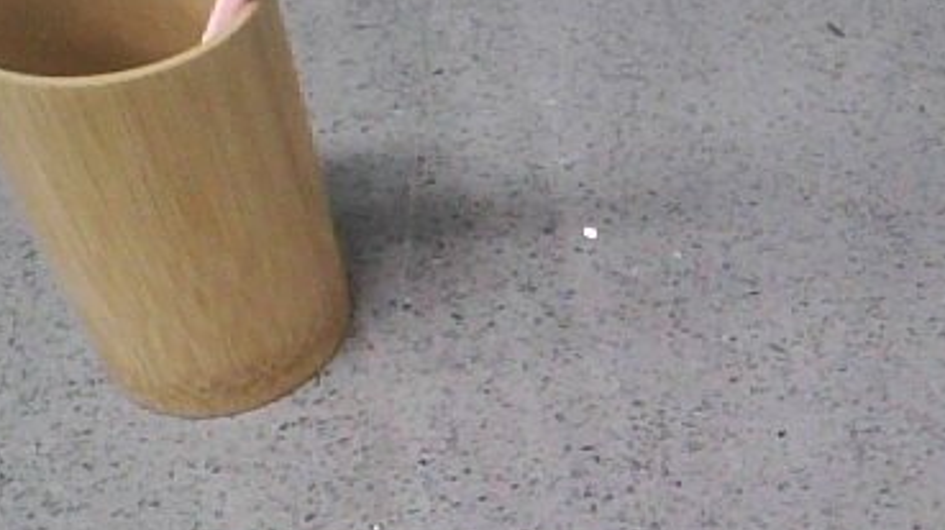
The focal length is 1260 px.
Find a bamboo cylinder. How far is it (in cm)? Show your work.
Position in the image: (154, 149)
Edge pixels: (29, 219), (299, 82)
Apparent size = sqrt((299 - 29)^2 + (219 - 82)^2) = 303 px
Physical size ≈ 7.6 cm
Depth = focal length * physical size / apparent size = 1260 * 7.6 / 303 = 31.6 cm
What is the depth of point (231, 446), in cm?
37.6
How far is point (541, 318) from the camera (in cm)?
41.1
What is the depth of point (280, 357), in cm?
37.7
